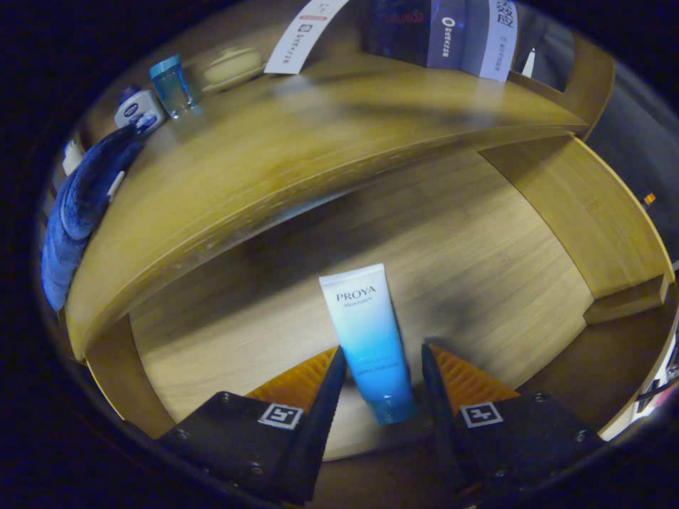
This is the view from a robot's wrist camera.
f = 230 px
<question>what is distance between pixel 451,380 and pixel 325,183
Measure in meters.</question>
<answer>0.113 meters</answer>
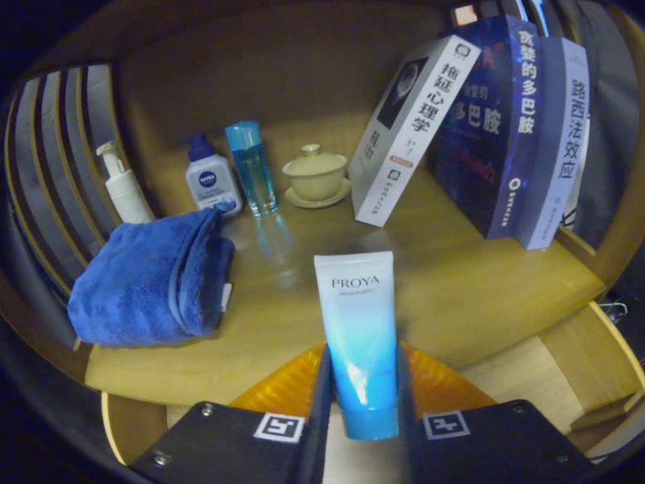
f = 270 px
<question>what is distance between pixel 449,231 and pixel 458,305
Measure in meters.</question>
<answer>0.110 meters</answer>
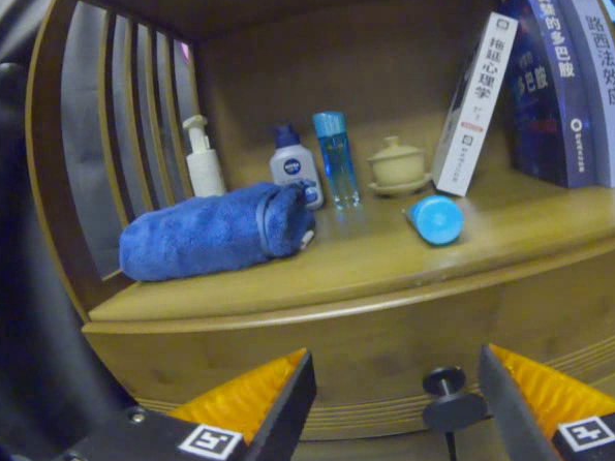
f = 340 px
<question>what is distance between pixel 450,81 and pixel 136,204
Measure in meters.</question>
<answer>0.480 meters</answer>
